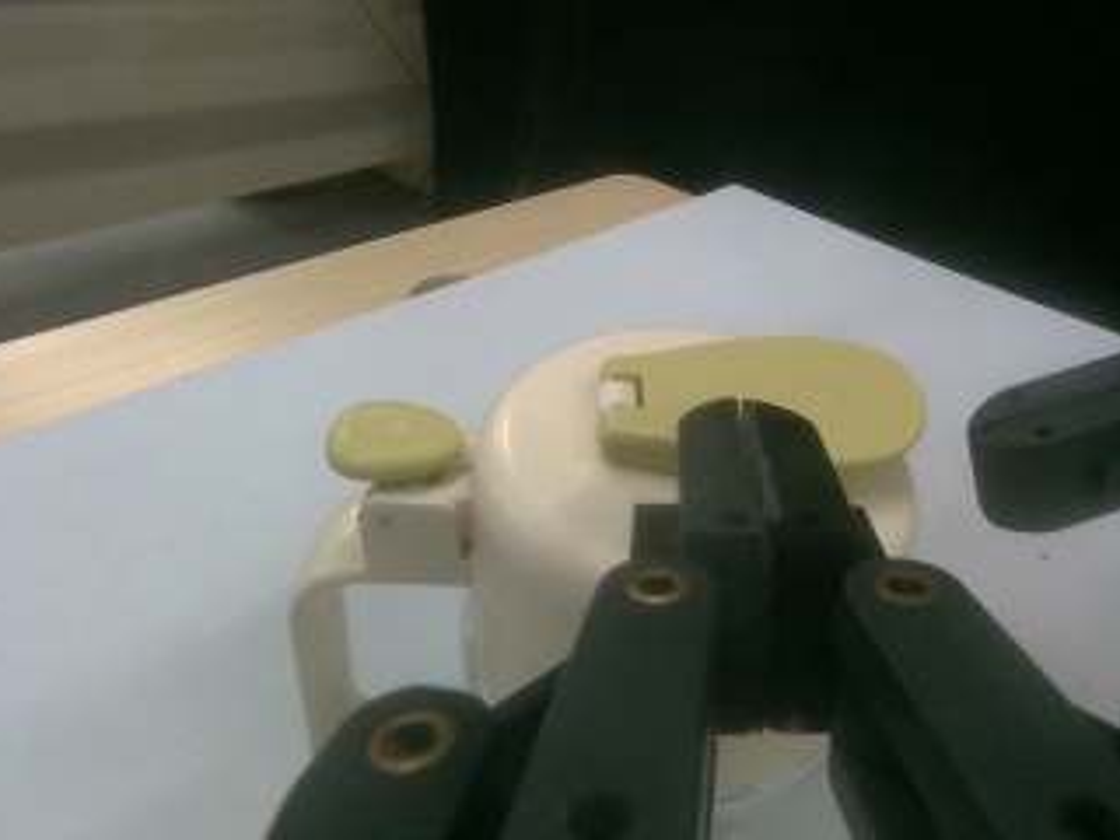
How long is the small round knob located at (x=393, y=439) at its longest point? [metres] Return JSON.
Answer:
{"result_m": 0.022}
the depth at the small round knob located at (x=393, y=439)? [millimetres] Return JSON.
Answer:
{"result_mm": 124}
